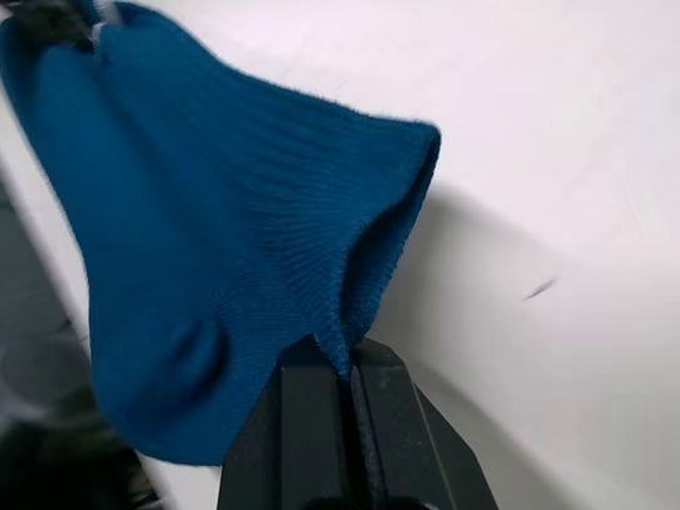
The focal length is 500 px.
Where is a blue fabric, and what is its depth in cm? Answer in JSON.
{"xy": [241, 208], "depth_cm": 13.0}
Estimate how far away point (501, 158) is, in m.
0.12
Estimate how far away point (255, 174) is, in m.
0.13
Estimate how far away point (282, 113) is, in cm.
13.1
